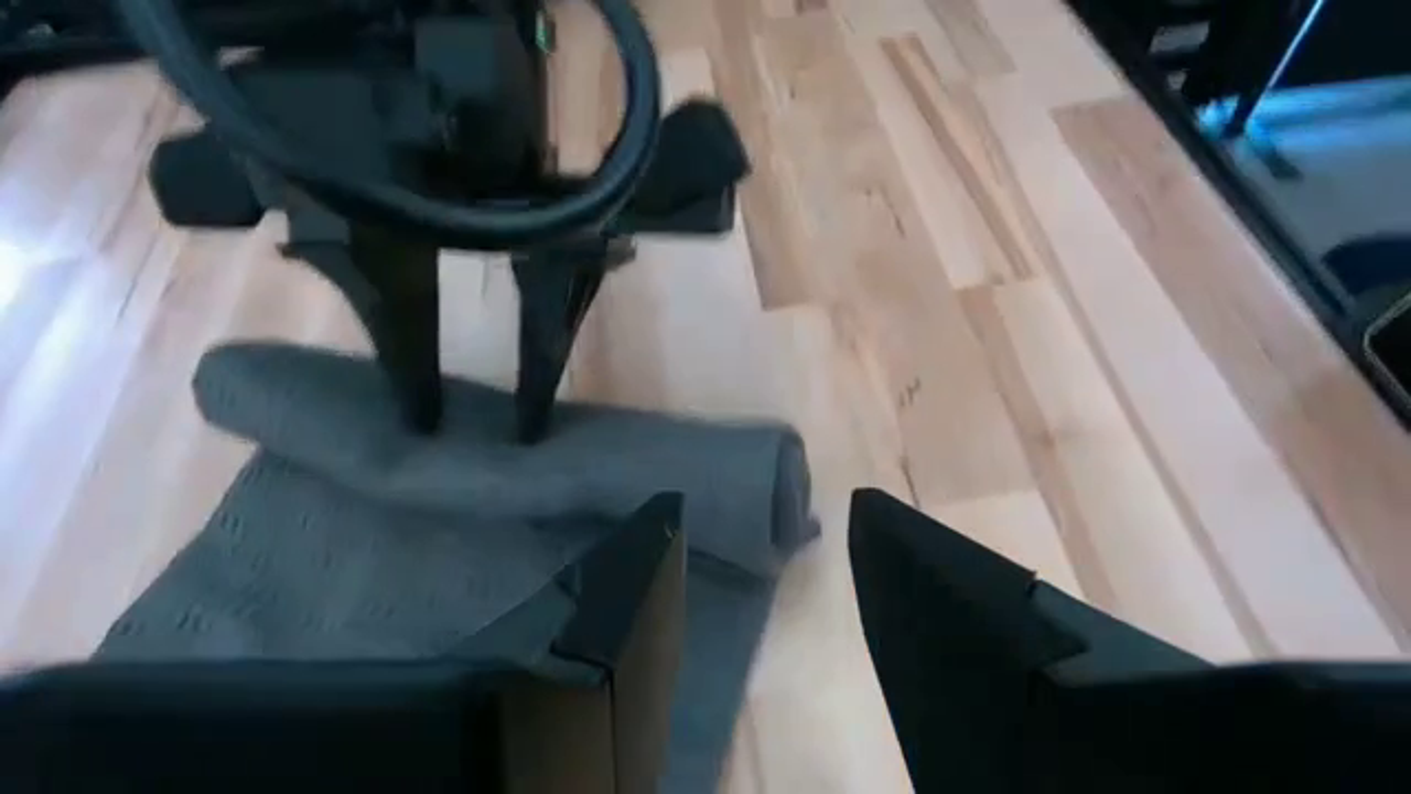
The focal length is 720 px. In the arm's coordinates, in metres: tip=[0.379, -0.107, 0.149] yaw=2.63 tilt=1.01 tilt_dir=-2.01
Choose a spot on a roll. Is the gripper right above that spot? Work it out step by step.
Roll: pixel (488, 442)
Spot straight below the gripper: (793, 749)
Error right in the image ≈ -0.101 m
Error up in the image ≈ 0.091 m
Image right, in the arm's axes = (cos(yaw), sin(yaw)) = (cos(2.63), sin(2.63)) = (-0.872, 0.490)
Image up, in the arm's axes = (-sin(yaw), cos(yaw)) = (-0.490, -0.872)
Move = error right × image right + error up × image up = -0.101 × (-0.872, 0.490) + 0.091 × (-0.490, -0.872) = (0.043, -0.129) m
New position = tip + move = (0.379, -0.107) + (0.043, -0.129) = (0.422, -0.236) m
Length of the move = √(0.043² + (-0.129)²) = 0.136 m
Lined up (within 0.02 m)? 0.136 ≥ 0.02, so no
